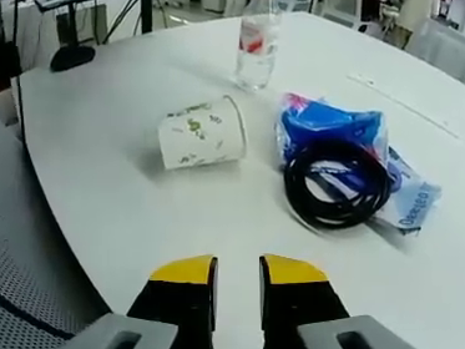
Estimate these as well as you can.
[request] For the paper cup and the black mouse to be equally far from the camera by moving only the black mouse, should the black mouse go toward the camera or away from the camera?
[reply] toward the camera
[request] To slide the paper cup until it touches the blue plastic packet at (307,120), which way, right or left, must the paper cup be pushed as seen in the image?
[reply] right
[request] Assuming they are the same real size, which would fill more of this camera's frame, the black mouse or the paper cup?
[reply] the paper cup
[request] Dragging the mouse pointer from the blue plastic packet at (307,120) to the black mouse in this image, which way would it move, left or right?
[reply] left
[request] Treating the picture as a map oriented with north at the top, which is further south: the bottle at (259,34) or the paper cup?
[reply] the paper cup
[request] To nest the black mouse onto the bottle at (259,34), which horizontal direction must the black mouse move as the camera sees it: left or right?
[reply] right
